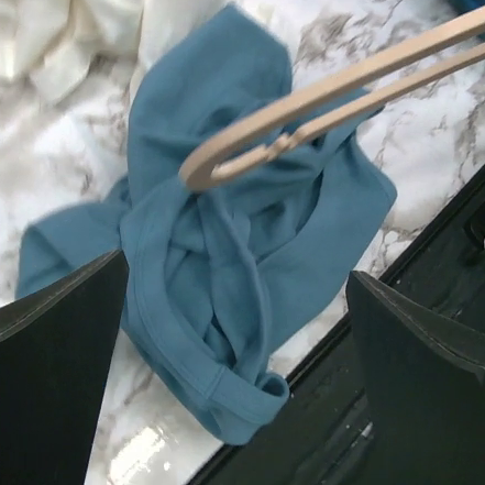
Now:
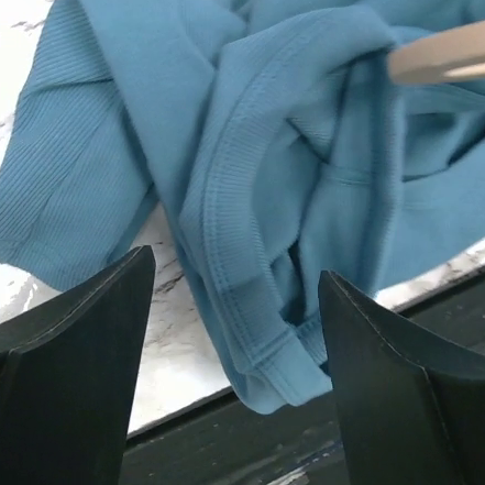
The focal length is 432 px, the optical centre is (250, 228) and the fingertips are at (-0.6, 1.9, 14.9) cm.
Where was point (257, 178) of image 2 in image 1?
[166, 282]
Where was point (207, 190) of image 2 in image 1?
[137, 300]
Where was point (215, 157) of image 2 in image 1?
[135, 280]
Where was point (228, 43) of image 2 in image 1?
[122, 218]
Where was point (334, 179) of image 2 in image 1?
[216, 267]
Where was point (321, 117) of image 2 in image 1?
[192, 234]
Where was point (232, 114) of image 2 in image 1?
[136, 253]
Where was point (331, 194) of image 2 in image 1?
[219, 276]
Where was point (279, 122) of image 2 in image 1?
[166, 246]
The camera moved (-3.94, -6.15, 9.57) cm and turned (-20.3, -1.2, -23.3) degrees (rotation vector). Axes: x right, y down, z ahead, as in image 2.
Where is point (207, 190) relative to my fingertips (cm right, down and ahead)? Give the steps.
In image 1: (137, 300)
Lens distortion: small
With the camera's turn undone = (137, 300) rotated by (20.3, 1.2, 23.3) degrees = (156, 99)
Parallax in y = 99 - 190 = -91 px
Pixels from centre = 99 - 228 = -129 px
Depth = (focal length × move down - pixels from centre × move ahead) / parallax = (432 × (-6.15) - (-129) × 9.57) / (-91) = (-2656.8 - (-1234.53)) / (-91) = -1422.27 / (-91) = 15.6 cm
Right of the camera = (x - centre x) × depth / focal length = (207 - 250) × 15.6 / 432 = -1.6 cm
Down from the camera = (y - centre y) × depth / focal length = (190 - 228) × 15.6 / 432 = -1.4 cm
Offset = (right, down, depth) - fingertips = (-1.6, -1.4, 15.6) - (-0.6, 1.9, 14.9) = (-1.0, -3.3, 0.7) cm
Between the fingers? no
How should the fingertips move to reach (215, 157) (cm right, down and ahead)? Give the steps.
In image 1: (135, 280)
Lens distortion: small
With the camera's turn undone = (135, 280) rotated by (20.3, 1.2, 23.3) degrees = (160, 79)
Parallax in y = 79 - 157 = -78 px
Pixels from centre = 79 - 228 = -149 px
Depth = (focal length × move down - pixels from centre × move ahead) / parallax = (432 × (-6.15) - (-149) × 9.57) / (-78) = (-2656.8 - (-1425.93)) / (-78) = -1230.87 / (-78) = 15.8 cm
Right of the camera = (x - centre x) × depth / focal length = (215 - 250) × 15.8 / 432 = -1.3 cm
Down from the camera = (y - centre y) × depth / focal length = (157 - 228) × 15.8 / 432 = -2.6 cm
Offset = (right, down, depth) - fingertips = (-1.3, -2.6, 15.8) - (-0.6, 1.9, 14.9) = (-0.7, -4.5, 0.9) cm
Between the fingers? no
